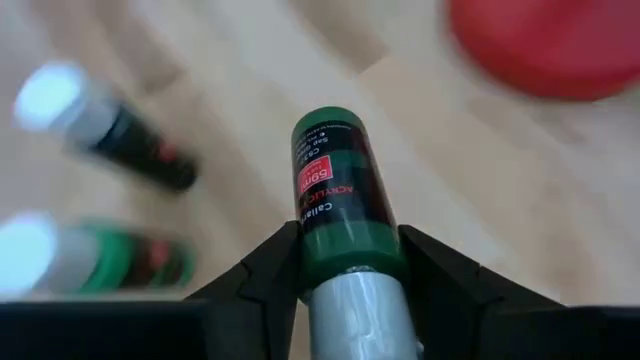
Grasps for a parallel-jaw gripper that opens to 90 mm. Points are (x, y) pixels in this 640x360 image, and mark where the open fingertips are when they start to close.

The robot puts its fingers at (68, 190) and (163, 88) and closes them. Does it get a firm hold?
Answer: Yes

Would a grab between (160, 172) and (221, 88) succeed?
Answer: No

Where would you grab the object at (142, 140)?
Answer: [[72, 173], [137, 89]]

